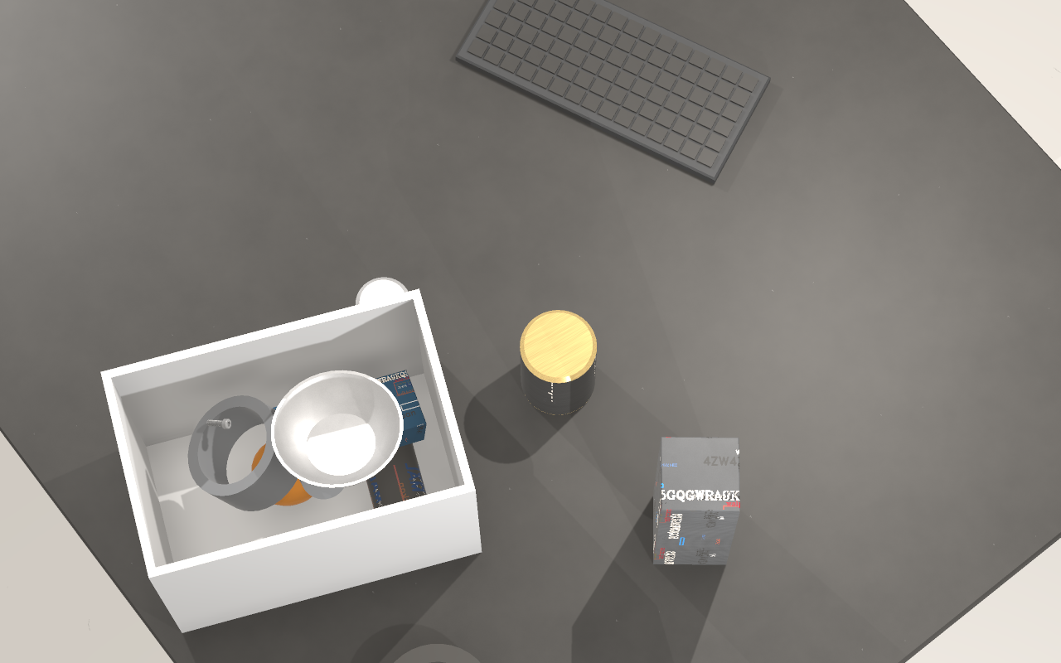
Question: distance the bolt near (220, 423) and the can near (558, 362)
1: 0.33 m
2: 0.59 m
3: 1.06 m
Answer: 1: 0.33 m

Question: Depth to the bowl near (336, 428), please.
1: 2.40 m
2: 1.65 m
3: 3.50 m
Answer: 1: 2.40 m

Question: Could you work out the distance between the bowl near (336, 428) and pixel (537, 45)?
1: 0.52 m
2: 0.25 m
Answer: 1: 0.52 m

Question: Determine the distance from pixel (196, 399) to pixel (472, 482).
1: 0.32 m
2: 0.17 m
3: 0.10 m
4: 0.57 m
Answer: 1: 0.32 m

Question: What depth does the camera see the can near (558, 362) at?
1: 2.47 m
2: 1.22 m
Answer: 1: 2.47 m

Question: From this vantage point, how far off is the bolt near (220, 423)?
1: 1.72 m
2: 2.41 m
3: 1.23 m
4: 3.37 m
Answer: 2: 2.41 m

